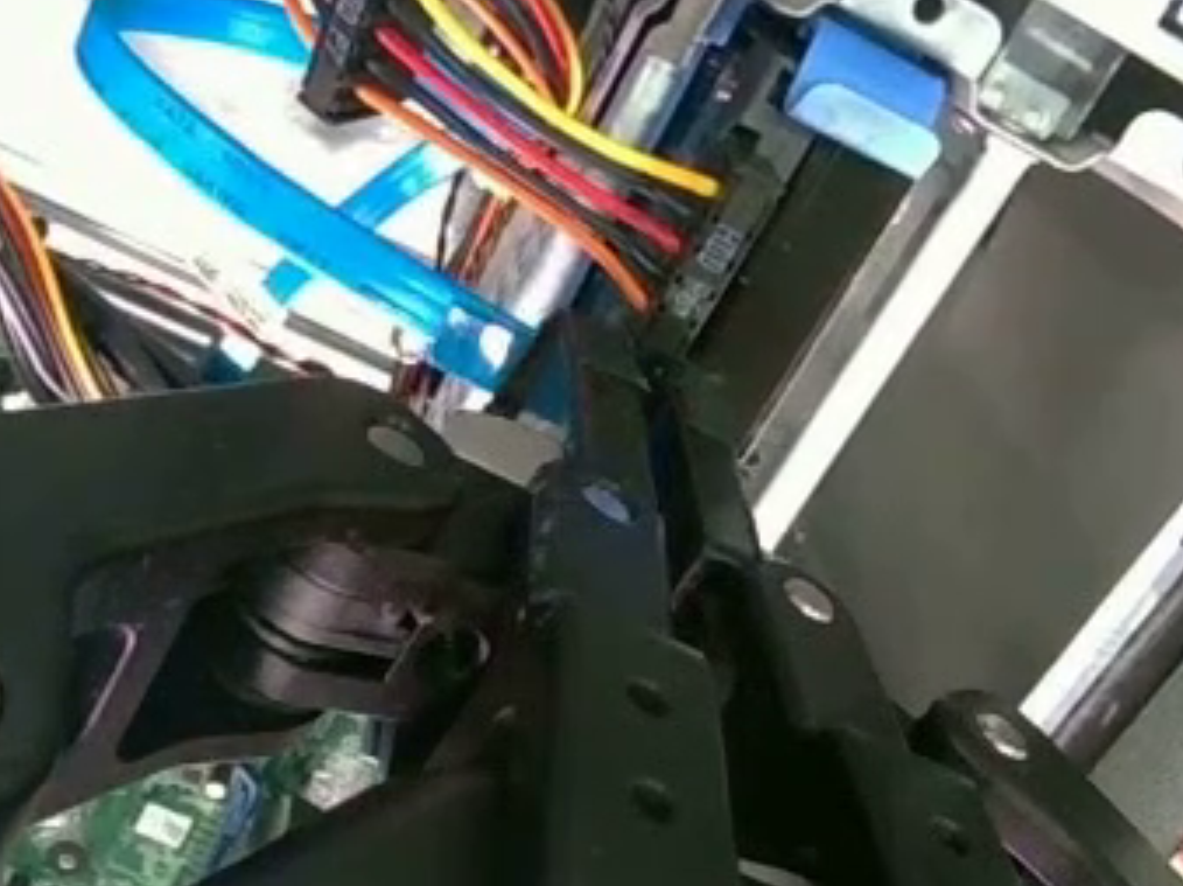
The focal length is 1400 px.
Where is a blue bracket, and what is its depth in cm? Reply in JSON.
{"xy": [859, 96], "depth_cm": 14.8}
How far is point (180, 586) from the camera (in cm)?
9.3
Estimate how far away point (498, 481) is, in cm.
12.2
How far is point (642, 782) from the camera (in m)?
0.084
